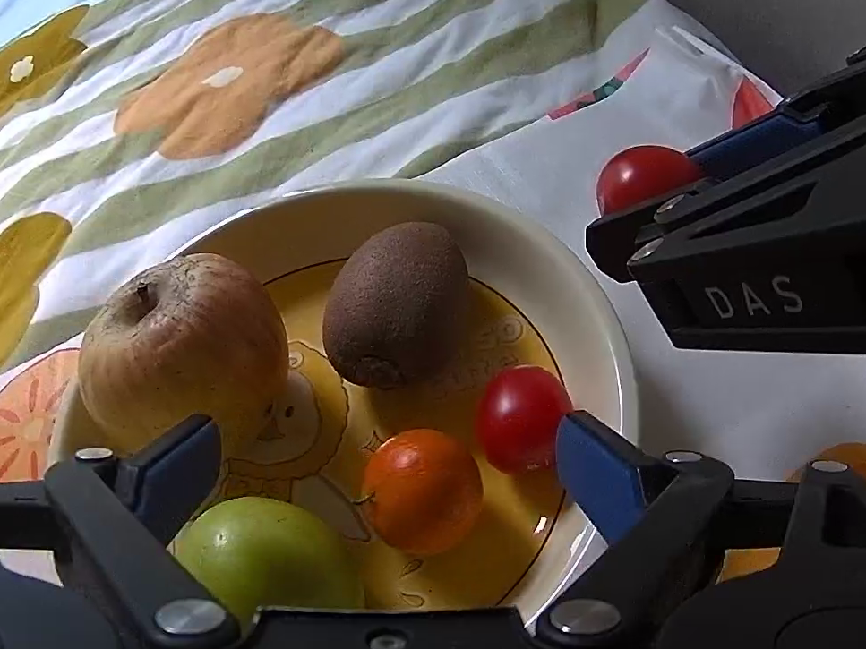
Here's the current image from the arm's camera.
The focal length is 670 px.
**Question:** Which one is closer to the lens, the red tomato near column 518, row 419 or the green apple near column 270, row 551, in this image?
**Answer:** the green apple

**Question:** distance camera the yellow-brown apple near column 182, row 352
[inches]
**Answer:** 7.4 inches

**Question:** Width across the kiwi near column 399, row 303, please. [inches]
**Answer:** 1.8 inches

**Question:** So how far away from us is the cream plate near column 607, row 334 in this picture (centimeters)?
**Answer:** 19.4 centimeters

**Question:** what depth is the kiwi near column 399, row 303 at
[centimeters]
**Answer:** 21.2 centimeters

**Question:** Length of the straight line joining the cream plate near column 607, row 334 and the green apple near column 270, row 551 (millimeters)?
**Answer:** 115 millimeters

